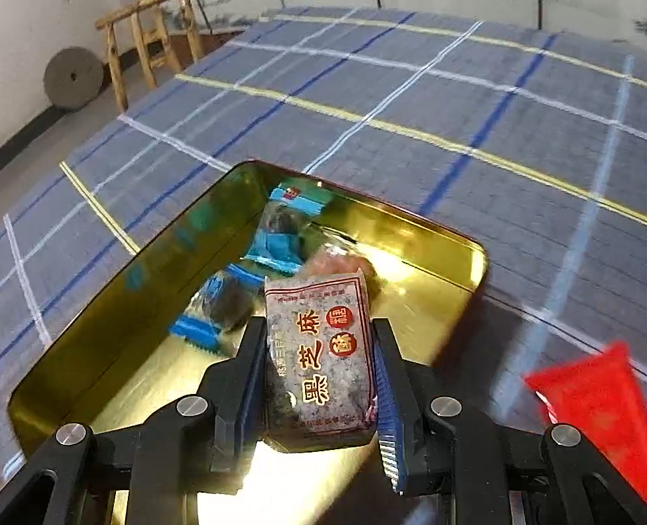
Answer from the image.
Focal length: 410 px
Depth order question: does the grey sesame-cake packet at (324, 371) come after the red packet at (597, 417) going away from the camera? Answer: Nope.
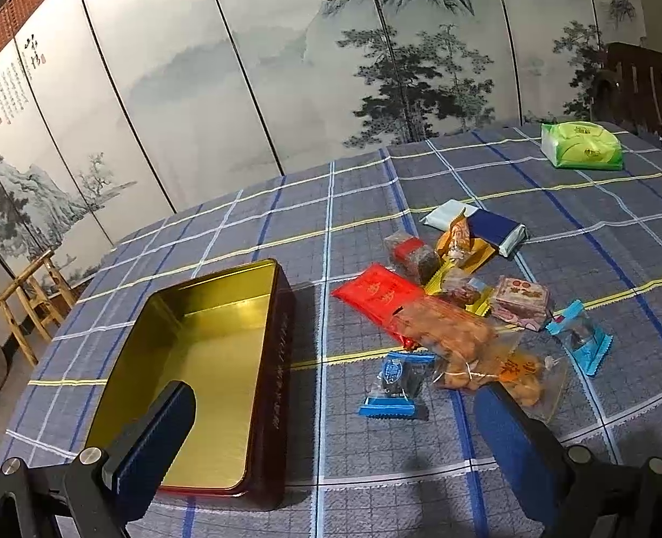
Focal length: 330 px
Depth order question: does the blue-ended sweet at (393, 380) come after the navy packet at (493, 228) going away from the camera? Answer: Nope.
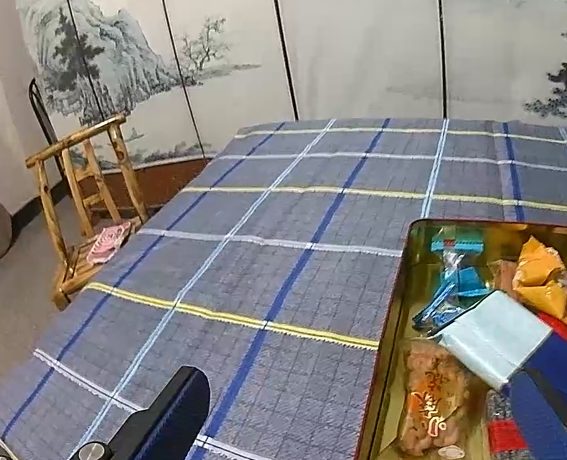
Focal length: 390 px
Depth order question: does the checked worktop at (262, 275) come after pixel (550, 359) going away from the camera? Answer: Yep.
